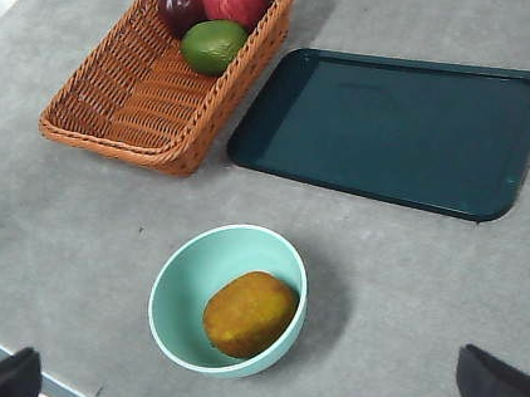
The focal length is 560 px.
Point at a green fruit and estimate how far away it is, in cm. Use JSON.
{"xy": [211, 42], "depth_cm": 57.8}
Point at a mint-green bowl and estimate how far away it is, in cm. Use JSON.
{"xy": [229, 251], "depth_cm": 45.6}
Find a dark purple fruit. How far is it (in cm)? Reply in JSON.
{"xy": [181, 10], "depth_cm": 62.2}
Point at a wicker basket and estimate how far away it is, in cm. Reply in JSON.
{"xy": [133, 104], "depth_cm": 63.6}
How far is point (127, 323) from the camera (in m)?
0.487
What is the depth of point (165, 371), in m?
0.452
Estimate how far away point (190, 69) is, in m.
0.638
